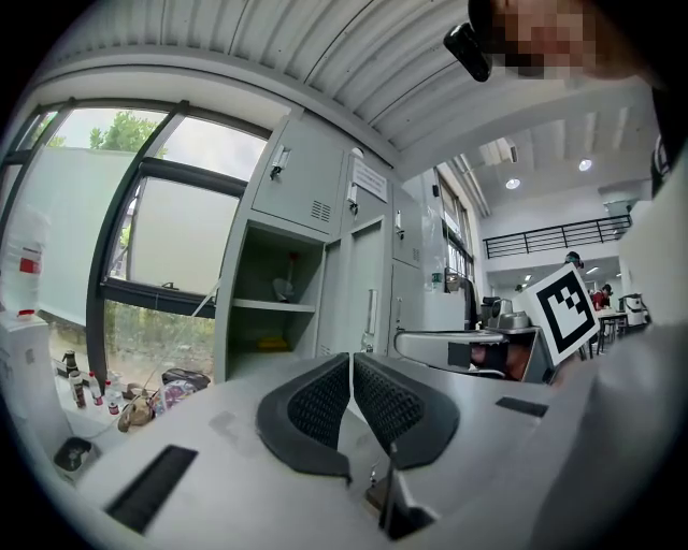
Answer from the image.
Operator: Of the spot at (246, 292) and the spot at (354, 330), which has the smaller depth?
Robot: spot at (354, 330)
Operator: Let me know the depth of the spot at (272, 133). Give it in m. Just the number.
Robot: 0.421
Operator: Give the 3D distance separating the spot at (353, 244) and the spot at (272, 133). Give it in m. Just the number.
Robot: 0.486
